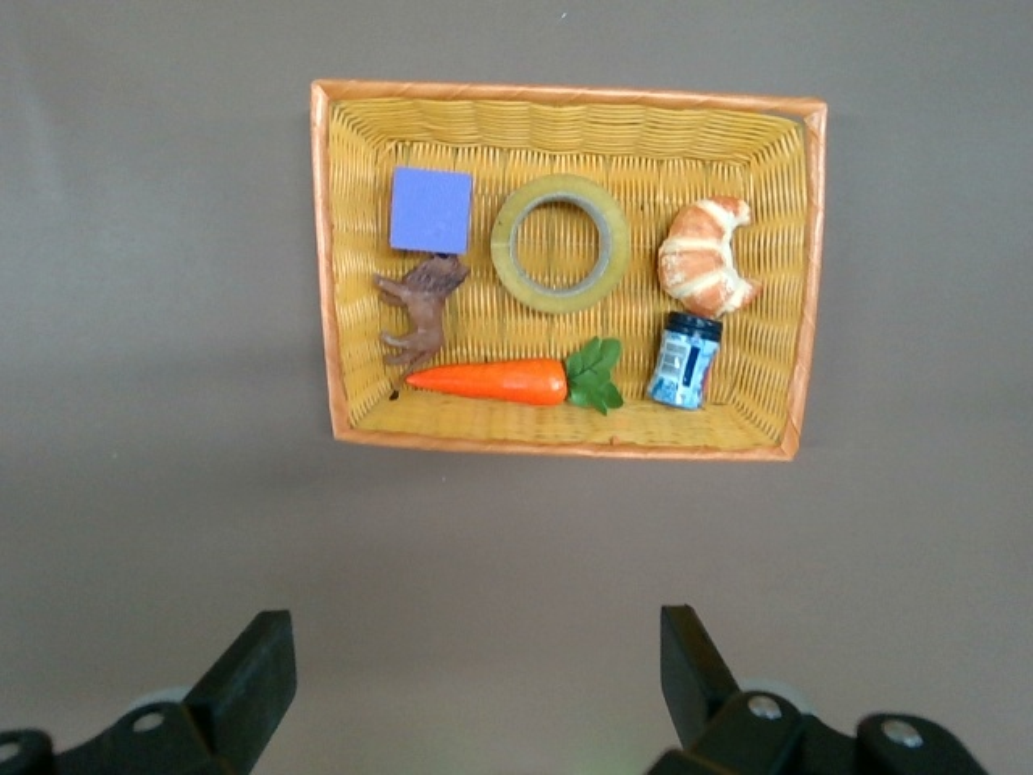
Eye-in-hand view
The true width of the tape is 0.113 m.
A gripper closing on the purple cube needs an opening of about 0.059 m.
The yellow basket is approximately 0.397 m in width.
